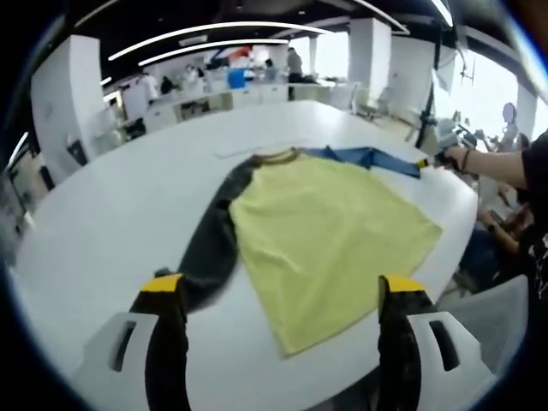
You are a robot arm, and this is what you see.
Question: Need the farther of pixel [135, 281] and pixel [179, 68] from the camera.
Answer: pixel [179, 68]

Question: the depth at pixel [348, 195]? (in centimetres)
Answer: 35.6 centimetres

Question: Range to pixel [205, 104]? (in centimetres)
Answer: 382.9 centimetres

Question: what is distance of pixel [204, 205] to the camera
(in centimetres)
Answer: 34.7 centimetres

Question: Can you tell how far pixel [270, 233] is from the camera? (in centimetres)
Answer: 28.8 centimetres

